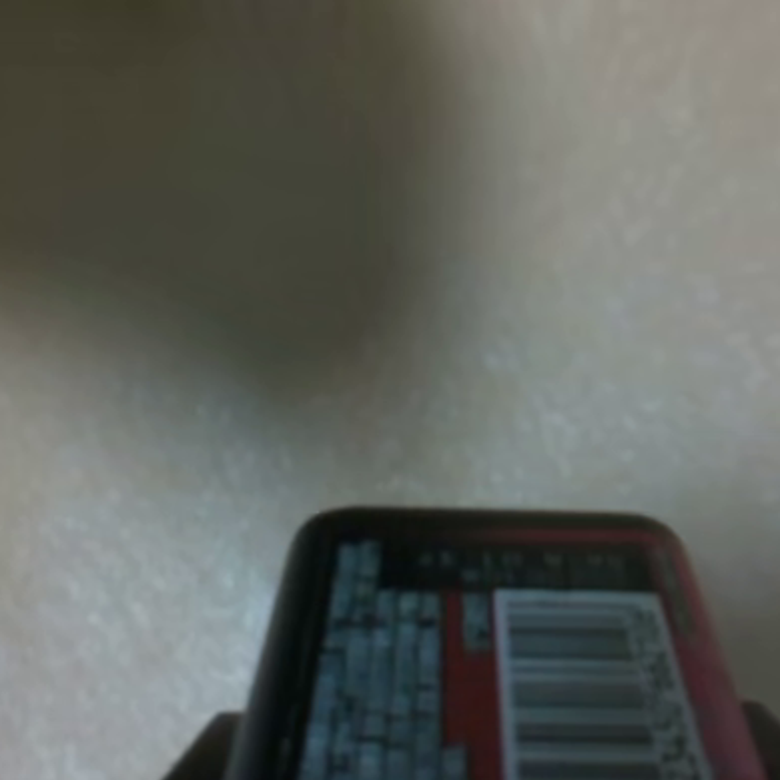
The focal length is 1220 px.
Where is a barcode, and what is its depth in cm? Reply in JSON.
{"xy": [604, 760], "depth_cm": 8.9}
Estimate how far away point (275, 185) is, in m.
0.14
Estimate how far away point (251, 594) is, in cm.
15.4
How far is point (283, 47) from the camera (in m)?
0.14
